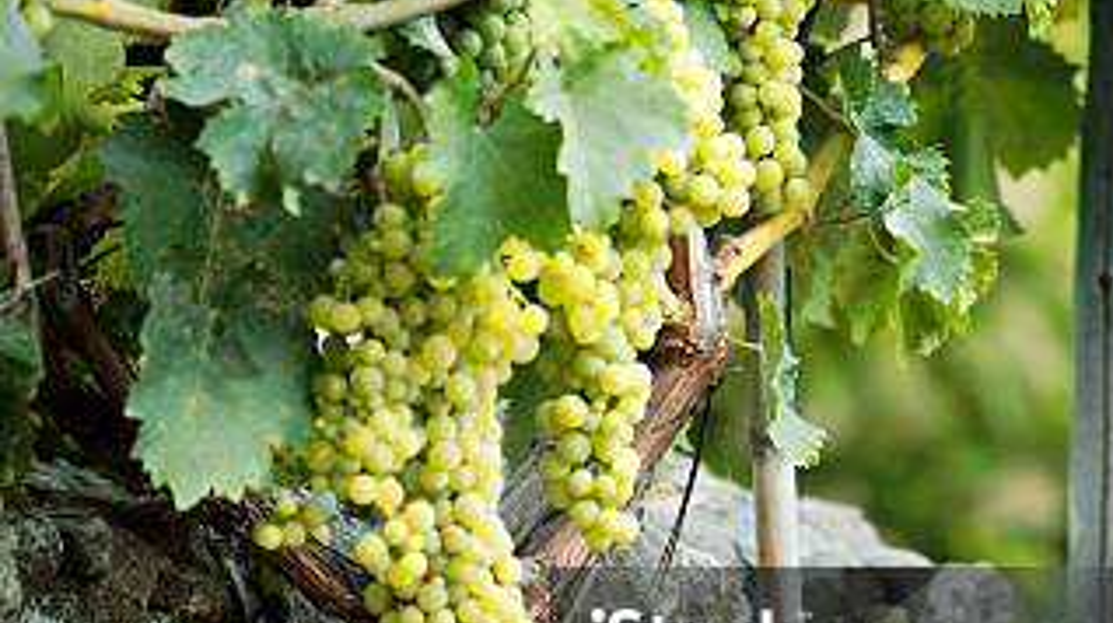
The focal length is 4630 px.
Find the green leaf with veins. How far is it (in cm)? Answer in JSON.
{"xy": [215, 316], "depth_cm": 159.0}
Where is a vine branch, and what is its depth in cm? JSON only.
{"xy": [341, 8], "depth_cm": 162.0}
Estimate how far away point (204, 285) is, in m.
1.591
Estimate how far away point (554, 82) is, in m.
1.550
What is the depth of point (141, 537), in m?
1.871
